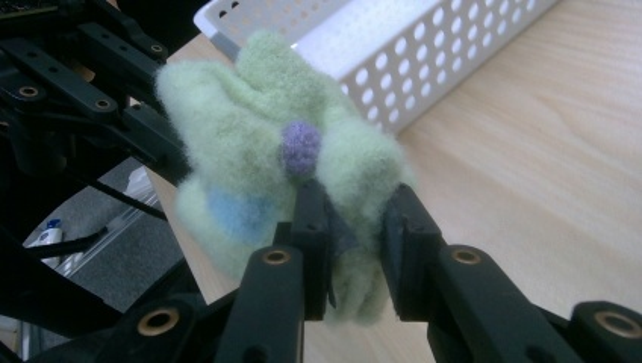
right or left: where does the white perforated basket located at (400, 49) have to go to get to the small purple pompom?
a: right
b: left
b
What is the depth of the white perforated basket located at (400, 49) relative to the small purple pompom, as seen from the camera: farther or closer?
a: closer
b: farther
b
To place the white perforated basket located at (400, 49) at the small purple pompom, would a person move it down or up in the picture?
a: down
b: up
a
